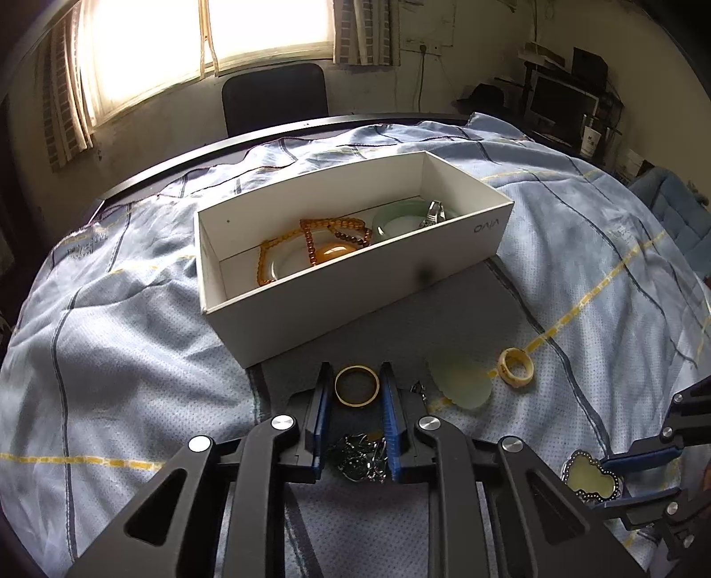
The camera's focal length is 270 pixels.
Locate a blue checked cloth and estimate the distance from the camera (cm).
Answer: [133, 356], 11.4 centimetres
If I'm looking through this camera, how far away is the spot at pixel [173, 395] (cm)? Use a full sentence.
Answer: The image puts the spot at pixel [173, 395] at a depth of 10.9 centimetres.
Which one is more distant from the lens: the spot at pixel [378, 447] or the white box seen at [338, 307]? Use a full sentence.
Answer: Looking at the spot at pixel [378, 447] and the white box seen at [338, 307], the one further back is the white box seen at [338, 307].
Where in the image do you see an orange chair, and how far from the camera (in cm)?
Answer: The camera can't see the orange chair from here.
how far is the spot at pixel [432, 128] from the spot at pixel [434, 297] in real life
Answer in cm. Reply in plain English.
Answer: Straight-line distance, the spot at pixel [434, 297] to the spot at pixel [432, 128]: 42.1 centimetres.
